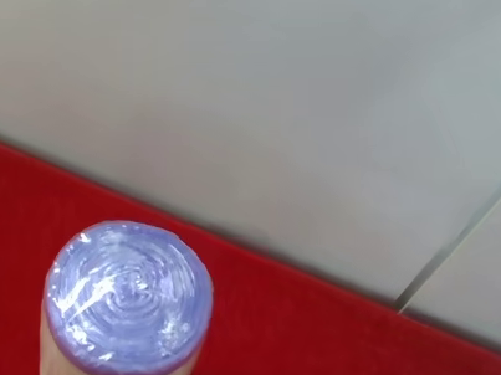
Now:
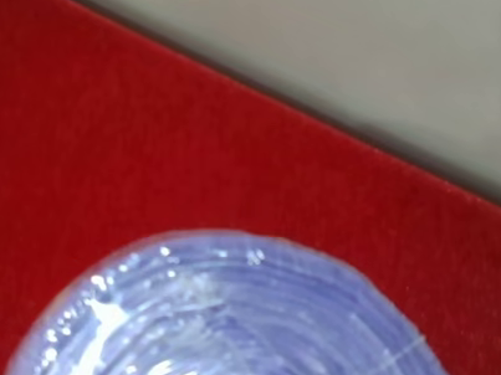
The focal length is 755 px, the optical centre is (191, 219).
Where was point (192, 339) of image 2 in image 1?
[114, 250]
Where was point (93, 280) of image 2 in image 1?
[80, 235]
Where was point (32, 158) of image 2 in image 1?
[27, 239]
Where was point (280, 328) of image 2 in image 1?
[145, 247]
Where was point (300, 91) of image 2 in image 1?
[173, 204]
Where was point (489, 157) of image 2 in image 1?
[274, 234]
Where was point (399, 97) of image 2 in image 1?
[224, 203]
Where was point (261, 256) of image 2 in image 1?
[138, 227]
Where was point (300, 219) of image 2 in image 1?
hidden
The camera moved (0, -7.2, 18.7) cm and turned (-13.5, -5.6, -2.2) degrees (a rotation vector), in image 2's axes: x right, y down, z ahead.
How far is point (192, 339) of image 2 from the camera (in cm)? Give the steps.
Same point in image 1: (114, 250)
Lens distortion: small
Corrected for the turn = (114, 250) rotated by (13.5, 5.6, 2.2) degrees = (190, 69)
Disparity in y = 69 - 339 = -270 px
Pixels from centre = 69 - 219 = -150 px
Depth = (focal length * move down - pixels from centre * move ahead) / disparity = (755 * (-7.2) - (-150) * 18.7) / (-270) = (-5436 - (-2805)) / (-270) = -2631 / (-270) = 9.7 cm
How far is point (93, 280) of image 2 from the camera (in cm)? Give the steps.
Same point in image 1: (80, 235)
Lens distortion: small
Corrected for the turn = (80, 235) rotated by (13.5, 5.6, 2.2) degrees = (156, 52)
Disparity in y = 52 - 280 = -228 px
Pixels from centre = 52 - 219 = -167 px
Depth = (focal length * move down - pixels from centre * move ahead) / disparity = (755 * (-7.2) - (-167) * 18.7) / (-228) = (-5436 - (-3122.9)) / (-228) = -2313.1 / (-228) = 10.1 cm
